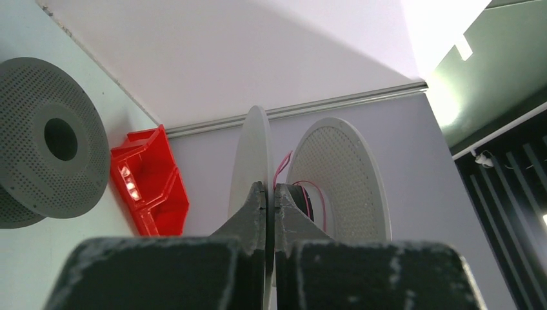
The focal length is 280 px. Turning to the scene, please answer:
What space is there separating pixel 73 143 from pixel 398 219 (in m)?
0.859

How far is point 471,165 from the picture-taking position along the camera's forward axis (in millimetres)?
2404

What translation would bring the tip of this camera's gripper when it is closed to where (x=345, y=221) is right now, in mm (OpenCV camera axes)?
(47, 24, 30)

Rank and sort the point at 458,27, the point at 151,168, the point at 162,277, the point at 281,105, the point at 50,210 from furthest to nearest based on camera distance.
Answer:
the point at 281,105 > the point at 458,27 > the point at 151,168 > the point at 50,210 > the point at 162,277

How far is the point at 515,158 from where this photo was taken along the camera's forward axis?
220.8 centimetres

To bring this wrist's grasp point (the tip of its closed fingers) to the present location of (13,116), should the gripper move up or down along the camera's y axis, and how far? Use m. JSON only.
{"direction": "up", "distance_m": 0.059}

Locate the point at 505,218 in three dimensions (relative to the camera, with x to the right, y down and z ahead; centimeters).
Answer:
(189.9, 52.3, 227.0)

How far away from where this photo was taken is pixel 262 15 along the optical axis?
0.590 metres

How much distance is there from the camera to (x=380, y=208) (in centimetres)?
15.5

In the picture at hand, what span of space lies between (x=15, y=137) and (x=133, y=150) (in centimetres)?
27.5

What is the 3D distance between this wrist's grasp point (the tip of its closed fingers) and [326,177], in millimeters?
66

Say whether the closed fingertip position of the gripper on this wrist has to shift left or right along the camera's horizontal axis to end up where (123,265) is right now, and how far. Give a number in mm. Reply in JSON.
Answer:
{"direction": "left", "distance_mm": 16}

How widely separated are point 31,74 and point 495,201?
294.4 centimetres

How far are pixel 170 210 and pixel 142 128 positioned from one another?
0.234 meters

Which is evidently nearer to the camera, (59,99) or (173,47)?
(59,99)

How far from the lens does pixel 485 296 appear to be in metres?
0.792

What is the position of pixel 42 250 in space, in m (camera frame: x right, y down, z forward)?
(-0.310, 0.126, 0.364)

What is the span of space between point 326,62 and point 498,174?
7.588 feet

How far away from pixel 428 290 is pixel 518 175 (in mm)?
2887

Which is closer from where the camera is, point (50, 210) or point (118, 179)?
point (50, 210)

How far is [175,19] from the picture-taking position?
1.823ft

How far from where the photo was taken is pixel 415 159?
0.939m

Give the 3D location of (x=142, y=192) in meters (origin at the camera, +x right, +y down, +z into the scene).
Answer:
(-0.291, 0.082, 0.607)

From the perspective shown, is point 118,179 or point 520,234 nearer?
point 118,179

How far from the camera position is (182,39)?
60.7 cm

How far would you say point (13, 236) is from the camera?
33.0cm

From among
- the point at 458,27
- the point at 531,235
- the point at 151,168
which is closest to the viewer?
the point at 151,168
